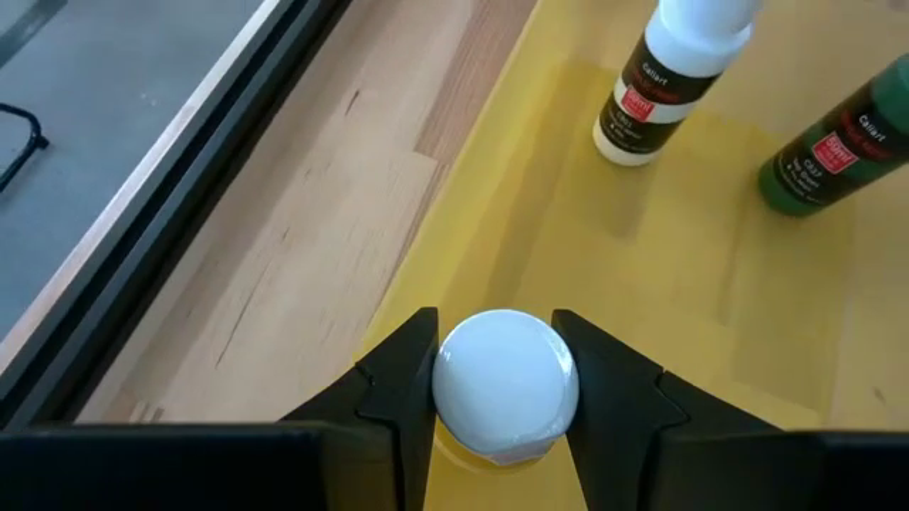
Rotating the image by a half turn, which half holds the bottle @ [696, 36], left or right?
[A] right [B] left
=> B
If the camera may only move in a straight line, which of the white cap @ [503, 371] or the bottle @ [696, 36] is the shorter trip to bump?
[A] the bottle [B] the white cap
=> B
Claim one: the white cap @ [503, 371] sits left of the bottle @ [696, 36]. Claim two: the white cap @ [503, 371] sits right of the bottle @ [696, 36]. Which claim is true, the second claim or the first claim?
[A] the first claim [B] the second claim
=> A
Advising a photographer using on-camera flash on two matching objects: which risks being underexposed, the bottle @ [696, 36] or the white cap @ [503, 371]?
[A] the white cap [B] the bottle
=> B
